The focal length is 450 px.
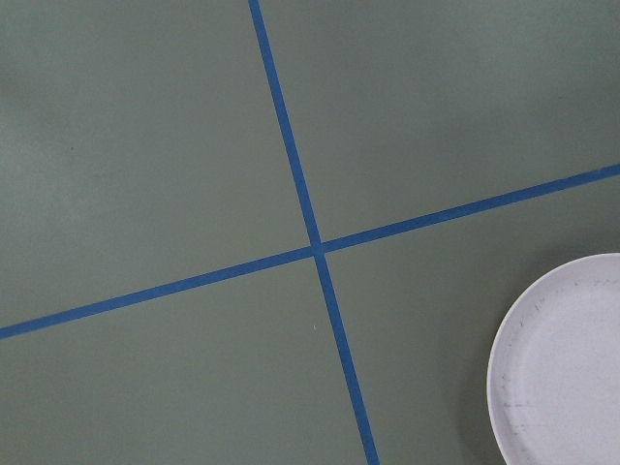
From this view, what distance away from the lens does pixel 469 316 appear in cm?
40.2

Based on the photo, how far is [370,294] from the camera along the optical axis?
40.8cm

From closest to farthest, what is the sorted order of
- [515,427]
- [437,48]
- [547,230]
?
[515,427] → [547,230] → [437,48]

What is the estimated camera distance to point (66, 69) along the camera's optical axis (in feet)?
1.491

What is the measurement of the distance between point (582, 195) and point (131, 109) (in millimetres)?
435

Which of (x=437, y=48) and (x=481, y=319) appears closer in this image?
(x=481, y=319)

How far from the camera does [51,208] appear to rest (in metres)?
0.434

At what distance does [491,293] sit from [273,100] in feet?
0.892

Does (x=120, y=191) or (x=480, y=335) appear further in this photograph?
(x=120, y=191)

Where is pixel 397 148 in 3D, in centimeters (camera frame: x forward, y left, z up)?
(42.5, -8.2, 8.2)

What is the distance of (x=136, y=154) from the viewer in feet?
1.436

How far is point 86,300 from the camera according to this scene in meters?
0.421

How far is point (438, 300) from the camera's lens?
405 millimetres

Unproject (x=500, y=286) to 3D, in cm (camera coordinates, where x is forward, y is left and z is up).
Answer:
(40.4, -17.0, -4.6)

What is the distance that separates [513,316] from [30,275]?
44.2cm

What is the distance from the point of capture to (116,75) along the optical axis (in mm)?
451

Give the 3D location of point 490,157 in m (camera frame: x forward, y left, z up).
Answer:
(0.419, -0.168, 0.072)

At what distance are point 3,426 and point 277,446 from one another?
25.3 cm

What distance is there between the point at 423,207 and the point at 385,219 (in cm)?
3.7

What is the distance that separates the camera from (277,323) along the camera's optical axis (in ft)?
1.341

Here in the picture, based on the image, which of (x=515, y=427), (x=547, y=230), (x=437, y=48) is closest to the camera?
(x=515, y=427)

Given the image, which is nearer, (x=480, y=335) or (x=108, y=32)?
(x=480, y=335)

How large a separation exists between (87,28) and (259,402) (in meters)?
0.408
